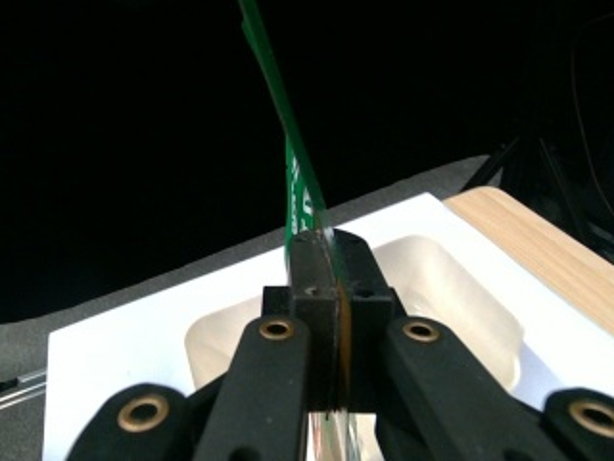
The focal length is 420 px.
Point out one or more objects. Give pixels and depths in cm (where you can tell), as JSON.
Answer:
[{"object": "tray", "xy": [451, 296], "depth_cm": 37.1}, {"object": "thin green packet", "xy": [298, 181]}]

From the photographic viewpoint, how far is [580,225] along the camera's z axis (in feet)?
4.384

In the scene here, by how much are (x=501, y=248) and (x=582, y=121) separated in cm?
97.7

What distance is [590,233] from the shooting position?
134.4cm

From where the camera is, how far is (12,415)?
3.607 feet

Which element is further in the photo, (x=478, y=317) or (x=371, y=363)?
(x=478, y=317)

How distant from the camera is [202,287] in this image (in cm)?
48.5

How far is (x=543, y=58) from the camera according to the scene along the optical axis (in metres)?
1.115

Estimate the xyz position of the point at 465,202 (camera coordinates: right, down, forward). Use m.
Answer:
(0.214, -0.038, 0.579)

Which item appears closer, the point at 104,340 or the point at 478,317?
the point at 478,317

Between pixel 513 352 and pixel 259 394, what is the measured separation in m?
0.314

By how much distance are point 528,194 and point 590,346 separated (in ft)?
4.005

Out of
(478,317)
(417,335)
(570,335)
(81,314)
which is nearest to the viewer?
(417,335)

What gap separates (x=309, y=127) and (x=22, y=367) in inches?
44.59

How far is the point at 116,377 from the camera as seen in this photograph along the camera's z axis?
0.404 metres

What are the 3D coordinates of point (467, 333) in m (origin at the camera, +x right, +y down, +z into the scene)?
(0.137, 0.088, 0.367)

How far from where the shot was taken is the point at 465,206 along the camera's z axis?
574 millimetres

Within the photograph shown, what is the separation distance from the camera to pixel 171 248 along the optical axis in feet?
3.582
